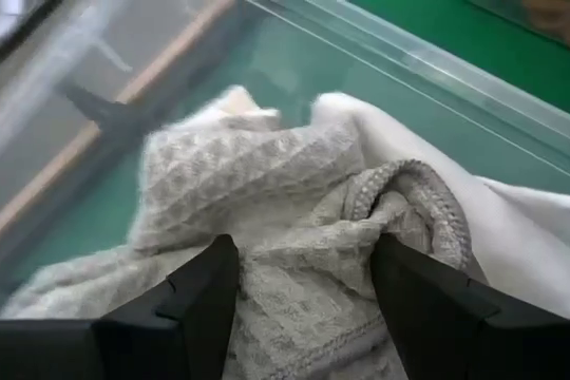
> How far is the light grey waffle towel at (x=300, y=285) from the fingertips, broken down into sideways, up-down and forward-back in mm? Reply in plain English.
Reaching the light grey waffle towel at (x=300, y=285) means the fingers travel 2 millimeters left, 3 millimeters down and 14 millimeters back.
